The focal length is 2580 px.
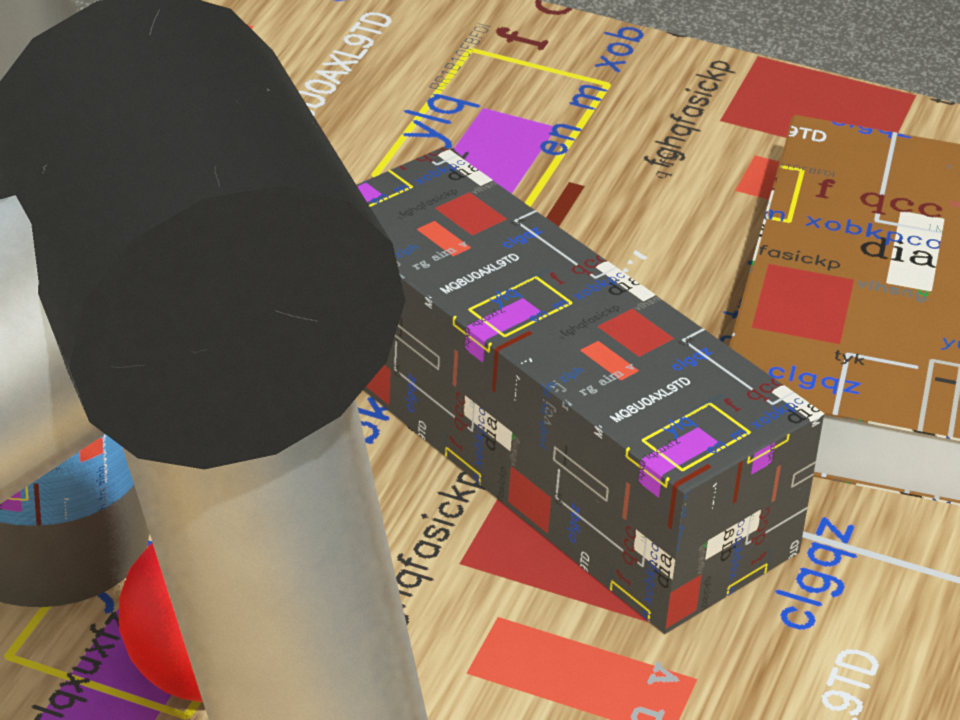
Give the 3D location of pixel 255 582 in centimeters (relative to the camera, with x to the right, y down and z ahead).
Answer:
(-5.1, 5.1, 58.8)

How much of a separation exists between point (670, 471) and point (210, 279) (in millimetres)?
408

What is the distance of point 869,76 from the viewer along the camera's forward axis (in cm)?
284.6

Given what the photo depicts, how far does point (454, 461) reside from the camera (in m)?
1.00

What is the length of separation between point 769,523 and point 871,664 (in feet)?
0.21

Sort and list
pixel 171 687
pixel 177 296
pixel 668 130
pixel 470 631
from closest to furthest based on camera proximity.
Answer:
pixel 177 296 → pixel 171 687 → pixel 470 631 → pixel 668 130

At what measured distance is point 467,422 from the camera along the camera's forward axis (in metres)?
0.98

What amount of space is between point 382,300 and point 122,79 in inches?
2.78

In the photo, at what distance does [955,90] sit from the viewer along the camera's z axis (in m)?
2.83

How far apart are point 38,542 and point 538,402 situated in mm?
186

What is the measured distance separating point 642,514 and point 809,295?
17.0 cm

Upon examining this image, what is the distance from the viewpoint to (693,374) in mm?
941

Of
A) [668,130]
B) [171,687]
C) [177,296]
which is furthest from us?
[668,130]

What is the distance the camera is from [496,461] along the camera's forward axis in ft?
3.20

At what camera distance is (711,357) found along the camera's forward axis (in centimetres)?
95.0

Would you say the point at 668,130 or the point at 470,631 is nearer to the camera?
the point at 470,631

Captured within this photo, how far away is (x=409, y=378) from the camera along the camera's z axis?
100.2 cm

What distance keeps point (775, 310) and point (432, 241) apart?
0.475 ft

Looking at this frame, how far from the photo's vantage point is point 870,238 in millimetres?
1078

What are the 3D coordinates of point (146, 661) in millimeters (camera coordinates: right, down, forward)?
(-113, 102, 872)

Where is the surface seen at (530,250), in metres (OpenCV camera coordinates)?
(0.020, -0.042, 0.995)

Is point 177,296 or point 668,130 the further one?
point 668,130

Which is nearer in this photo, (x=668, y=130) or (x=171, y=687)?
(x=171, y=687)
